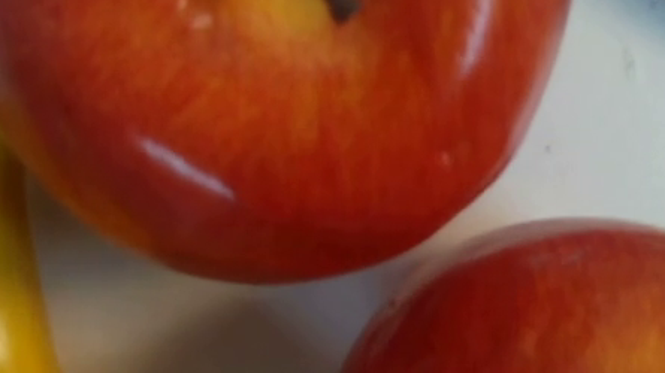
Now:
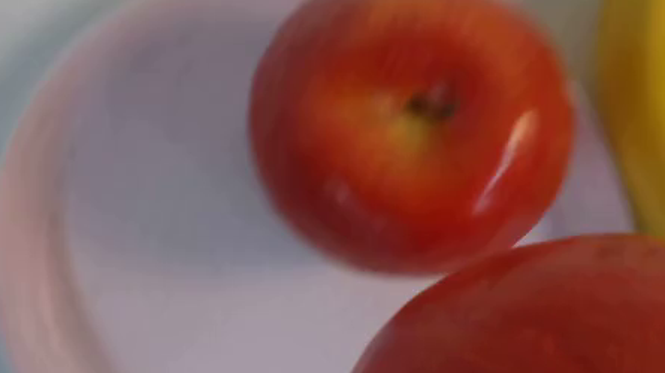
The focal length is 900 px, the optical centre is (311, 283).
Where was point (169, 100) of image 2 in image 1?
out of view
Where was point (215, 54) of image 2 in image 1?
out of view
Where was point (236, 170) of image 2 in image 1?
out of view
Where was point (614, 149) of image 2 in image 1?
out of view
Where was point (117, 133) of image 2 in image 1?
out of view
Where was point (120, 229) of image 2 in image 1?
out of view
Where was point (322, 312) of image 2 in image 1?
out of view
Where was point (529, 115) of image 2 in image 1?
out of view
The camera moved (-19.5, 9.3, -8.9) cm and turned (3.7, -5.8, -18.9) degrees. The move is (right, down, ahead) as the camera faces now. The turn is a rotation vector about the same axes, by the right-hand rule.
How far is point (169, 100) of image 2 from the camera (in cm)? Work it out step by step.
In image 1: out of view, so can't triangulate
Estimated depth ≈ 28.1 cm
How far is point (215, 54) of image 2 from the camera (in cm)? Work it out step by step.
In image 1: out of view, so can't triangulate
Estimated depth ≈ 27.7 cm
